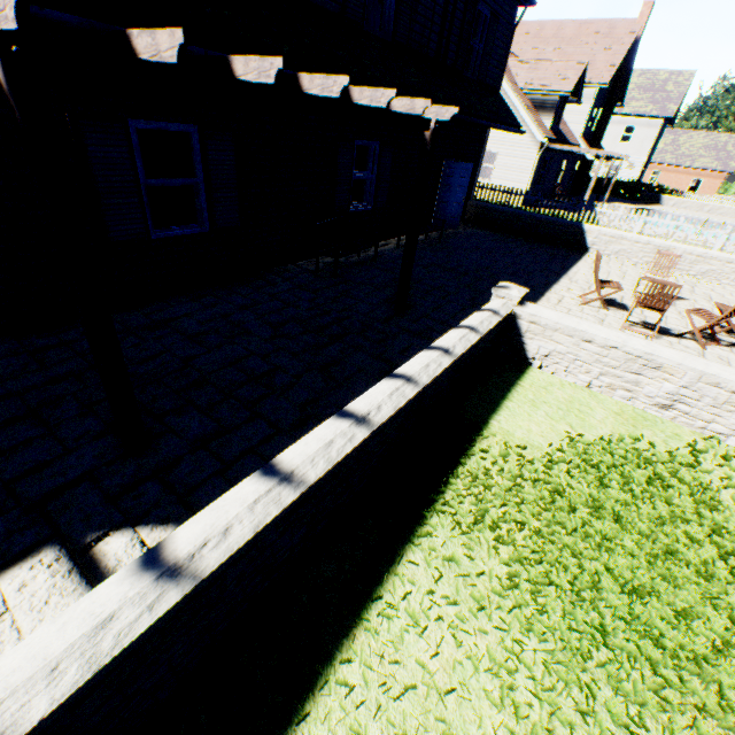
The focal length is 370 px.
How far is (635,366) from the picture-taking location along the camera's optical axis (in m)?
5.05

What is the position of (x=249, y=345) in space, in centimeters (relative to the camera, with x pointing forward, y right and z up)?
(536, -172, 33)

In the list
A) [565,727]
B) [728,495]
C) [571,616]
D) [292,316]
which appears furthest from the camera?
[292,316]

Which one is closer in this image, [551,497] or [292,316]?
[551,497]

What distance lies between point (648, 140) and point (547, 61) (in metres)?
26.4

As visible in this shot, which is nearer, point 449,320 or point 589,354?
point 589,354

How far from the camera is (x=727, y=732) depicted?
7.59 ft

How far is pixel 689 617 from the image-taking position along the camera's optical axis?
2.84m

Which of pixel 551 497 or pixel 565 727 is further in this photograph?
pixel 551 497

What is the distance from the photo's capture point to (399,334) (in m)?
6.16

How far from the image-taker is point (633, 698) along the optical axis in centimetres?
242

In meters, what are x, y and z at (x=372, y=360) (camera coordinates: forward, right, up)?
(5.39, 0.08, 0.11)

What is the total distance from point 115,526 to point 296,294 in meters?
5.00

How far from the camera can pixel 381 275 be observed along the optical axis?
8609 mm

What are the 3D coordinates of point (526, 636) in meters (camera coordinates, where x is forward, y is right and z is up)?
(2.69, 1.16, -1.97)

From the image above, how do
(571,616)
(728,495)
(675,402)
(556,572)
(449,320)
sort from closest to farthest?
(571,616) < (556,572) < (728,495) < (675,402) < (449,320)

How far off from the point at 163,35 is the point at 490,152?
23316 millimetres

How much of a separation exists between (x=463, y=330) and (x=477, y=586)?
2.81 meters

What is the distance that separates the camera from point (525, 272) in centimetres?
1012

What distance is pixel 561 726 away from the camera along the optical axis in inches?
91.2

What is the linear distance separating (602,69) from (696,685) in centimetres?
3434

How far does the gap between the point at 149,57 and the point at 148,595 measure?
129 inches

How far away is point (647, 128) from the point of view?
122 feet
